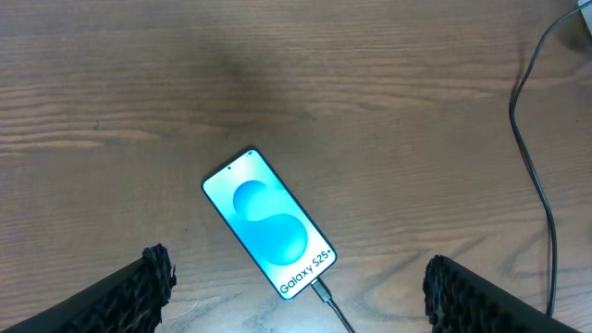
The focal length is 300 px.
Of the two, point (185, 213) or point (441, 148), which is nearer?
point (185, 213)

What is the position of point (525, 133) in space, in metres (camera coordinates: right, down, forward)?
(0.312, -0.046, 0.409)

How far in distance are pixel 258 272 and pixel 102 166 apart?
0.664ft

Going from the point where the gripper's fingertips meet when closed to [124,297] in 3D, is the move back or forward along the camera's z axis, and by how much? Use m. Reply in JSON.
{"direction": "back", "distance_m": 0.021}

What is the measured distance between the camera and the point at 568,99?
43.3 cm

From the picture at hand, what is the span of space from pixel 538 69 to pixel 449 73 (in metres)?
0.148

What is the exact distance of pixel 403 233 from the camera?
1.158 ft

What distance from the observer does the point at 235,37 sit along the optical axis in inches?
14.85

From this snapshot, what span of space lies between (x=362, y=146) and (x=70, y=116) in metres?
0.333

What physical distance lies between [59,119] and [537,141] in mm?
596

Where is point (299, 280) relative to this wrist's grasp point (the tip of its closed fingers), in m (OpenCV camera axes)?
(0.002, 0.087, 0.222)

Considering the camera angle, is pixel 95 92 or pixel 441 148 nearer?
pixel 95 92

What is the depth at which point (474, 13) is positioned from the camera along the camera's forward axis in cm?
44.4

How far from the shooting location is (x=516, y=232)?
14.72 inches

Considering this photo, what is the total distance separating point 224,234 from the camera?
32.4 centimetres

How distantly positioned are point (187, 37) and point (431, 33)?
1.087 ft

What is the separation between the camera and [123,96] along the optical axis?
340mm

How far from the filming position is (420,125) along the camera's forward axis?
0.388 m

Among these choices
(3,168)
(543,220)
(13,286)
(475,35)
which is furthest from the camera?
(475,35)

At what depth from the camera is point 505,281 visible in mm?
358

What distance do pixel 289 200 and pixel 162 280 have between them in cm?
23.7

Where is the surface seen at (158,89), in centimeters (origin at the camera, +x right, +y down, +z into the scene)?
(-16.3, -9.0, 34.8)

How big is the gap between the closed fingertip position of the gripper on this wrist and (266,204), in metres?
0.234

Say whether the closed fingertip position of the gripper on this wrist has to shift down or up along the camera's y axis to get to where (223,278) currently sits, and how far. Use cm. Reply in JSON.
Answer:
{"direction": "down", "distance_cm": 8.4}

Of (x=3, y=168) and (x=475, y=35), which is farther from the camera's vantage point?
(x=475, y=35)

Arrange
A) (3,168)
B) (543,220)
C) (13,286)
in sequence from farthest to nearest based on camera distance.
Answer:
(543,220)
(3,168)
(13,286)

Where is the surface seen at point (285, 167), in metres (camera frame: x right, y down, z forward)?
(-0.015, 0.001, 0.350)
